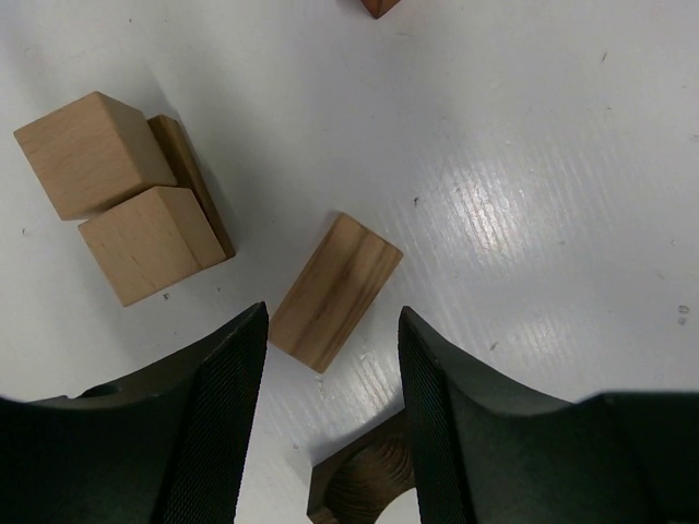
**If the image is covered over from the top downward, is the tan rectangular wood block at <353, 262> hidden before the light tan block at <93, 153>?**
no

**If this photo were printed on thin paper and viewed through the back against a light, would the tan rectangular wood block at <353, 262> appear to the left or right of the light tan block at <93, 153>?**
left

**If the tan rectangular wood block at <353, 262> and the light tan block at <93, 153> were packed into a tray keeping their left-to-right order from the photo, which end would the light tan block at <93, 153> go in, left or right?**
left

